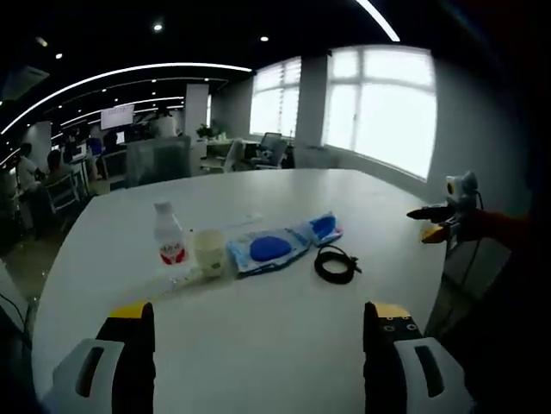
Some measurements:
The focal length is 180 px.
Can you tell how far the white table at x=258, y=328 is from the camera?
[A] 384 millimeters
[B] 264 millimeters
B
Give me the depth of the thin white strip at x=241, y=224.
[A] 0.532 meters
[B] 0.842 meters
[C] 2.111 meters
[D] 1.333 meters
A
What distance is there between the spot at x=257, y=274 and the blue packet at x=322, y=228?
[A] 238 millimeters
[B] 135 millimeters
A
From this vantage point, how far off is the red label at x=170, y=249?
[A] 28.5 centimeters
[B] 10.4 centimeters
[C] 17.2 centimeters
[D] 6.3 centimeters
A
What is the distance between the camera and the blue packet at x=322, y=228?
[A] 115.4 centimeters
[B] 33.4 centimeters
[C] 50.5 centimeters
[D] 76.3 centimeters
C
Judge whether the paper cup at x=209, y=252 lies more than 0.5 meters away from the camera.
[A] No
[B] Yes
A
